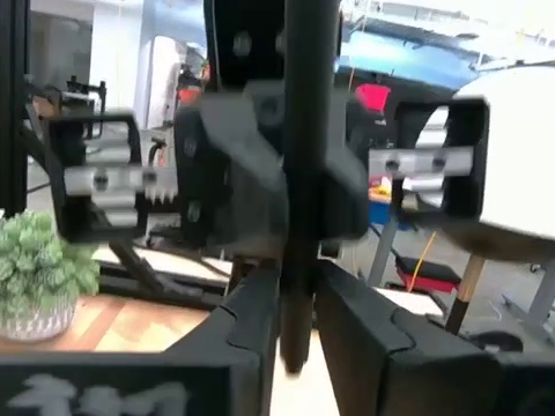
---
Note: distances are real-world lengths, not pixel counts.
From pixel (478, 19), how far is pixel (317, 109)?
529 cm
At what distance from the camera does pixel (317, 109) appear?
9 cm
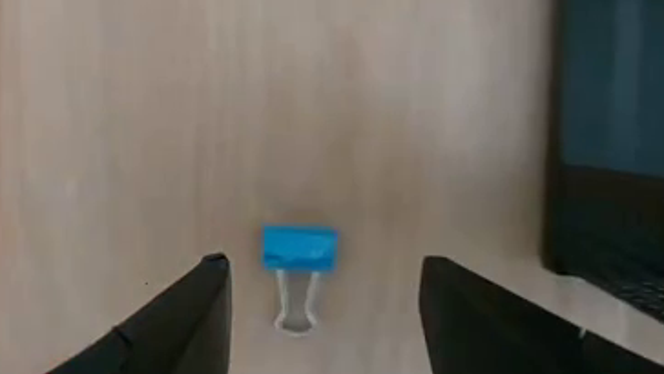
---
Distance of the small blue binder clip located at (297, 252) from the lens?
13 cm
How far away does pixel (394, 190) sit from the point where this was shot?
13 cm
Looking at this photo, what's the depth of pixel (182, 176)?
13 cm
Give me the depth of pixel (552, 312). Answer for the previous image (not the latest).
274 cm
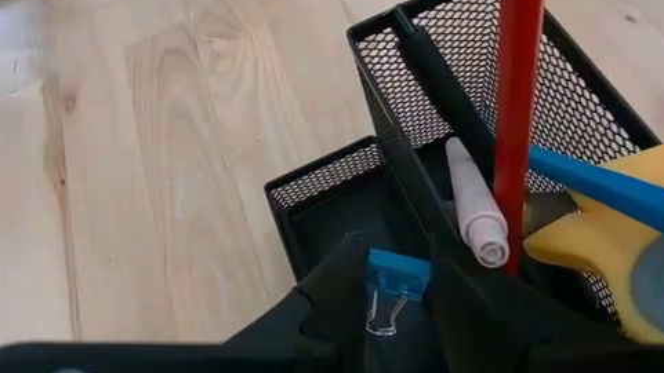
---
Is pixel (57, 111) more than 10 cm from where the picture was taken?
yes
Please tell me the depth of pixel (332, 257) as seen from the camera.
9 cm
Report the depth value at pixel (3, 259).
25 cm
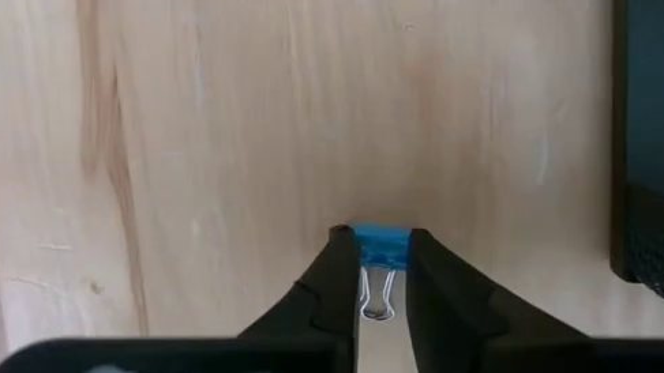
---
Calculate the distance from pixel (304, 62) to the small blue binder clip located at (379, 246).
5 cm
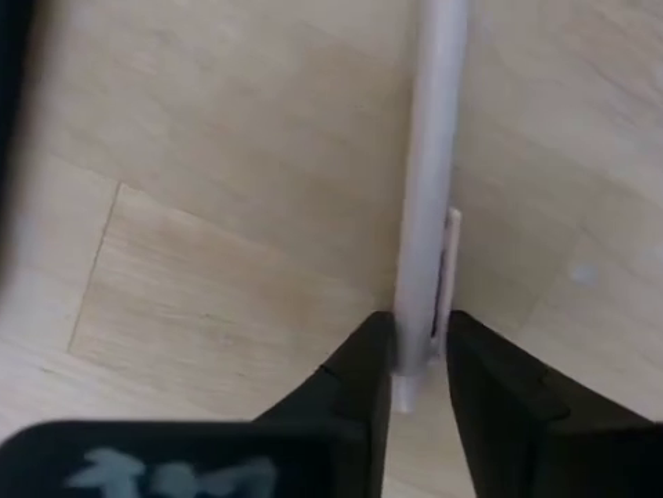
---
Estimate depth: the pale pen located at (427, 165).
8 cm
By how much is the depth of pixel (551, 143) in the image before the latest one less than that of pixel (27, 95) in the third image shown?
20 cm
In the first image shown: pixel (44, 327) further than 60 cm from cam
no
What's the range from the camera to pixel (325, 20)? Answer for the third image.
27 cm
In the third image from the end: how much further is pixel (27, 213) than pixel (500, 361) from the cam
19 cm
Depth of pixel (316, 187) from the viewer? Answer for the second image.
13 cm
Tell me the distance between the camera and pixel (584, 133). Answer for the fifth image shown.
8 cm
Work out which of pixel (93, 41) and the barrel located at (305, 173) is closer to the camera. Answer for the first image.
the barrel located at (305, 173)
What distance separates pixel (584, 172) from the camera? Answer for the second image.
12 cm
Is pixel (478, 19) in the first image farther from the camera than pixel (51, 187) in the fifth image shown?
yes
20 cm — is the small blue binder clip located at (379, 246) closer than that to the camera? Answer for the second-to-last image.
yes
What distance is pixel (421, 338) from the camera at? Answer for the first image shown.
6 cm
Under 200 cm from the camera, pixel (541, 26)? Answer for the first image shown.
no
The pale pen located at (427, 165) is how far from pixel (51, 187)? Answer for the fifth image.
7 cm
